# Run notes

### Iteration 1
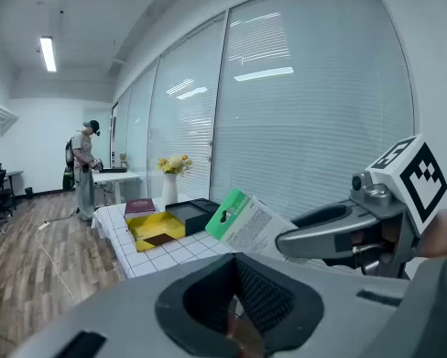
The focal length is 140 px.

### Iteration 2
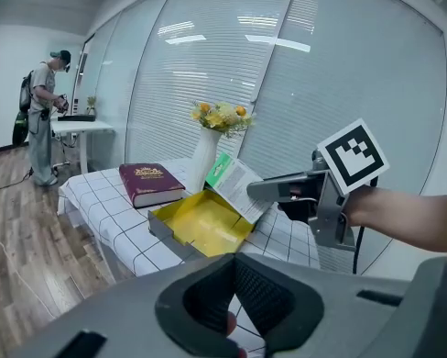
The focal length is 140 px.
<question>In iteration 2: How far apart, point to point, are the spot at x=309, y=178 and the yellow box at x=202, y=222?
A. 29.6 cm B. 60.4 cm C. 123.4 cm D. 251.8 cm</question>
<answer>A</answer>
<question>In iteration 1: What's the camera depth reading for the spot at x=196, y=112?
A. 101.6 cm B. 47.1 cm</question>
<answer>A</answer>
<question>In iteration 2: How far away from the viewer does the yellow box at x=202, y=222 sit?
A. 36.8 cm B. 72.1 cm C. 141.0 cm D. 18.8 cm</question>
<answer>A</answer>
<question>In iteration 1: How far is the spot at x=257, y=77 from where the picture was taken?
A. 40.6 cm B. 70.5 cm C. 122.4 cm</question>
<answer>B</answer>
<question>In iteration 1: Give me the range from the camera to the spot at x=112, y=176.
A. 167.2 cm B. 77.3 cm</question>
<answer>A</answer>
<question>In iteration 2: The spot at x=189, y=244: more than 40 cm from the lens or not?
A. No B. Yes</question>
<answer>A</answer>
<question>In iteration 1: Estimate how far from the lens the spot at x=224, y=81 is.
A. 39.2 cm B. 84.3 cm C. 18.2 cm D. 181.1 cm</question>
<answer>B</answer>
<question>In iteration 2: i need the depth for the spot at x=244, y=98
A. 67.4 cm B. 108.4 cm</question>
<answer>A</answer>
